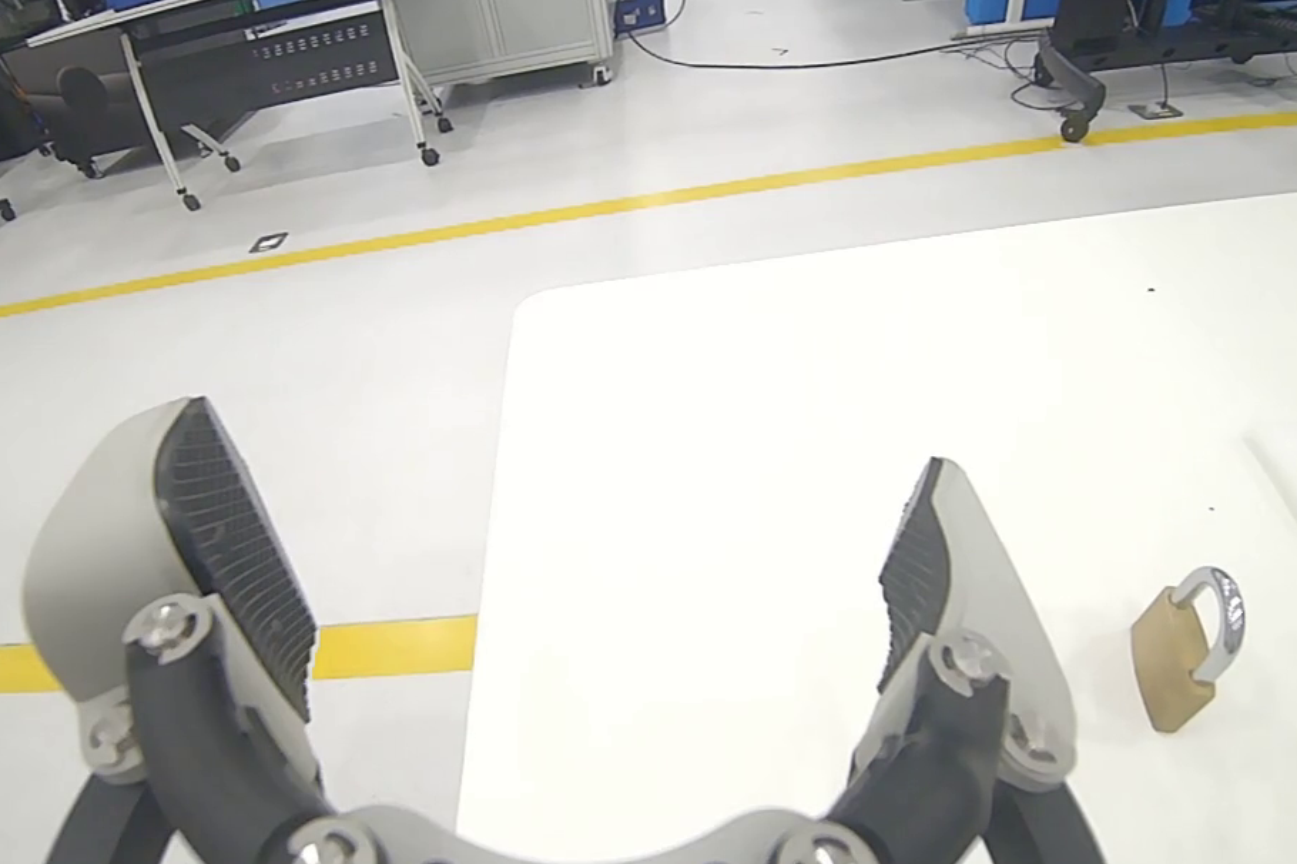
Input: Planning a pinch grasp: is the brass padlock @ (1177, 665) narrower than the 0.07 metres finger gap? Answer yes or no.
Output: yes
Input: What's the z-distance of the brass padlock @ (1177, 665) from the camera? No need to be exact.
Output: 23 centimetres
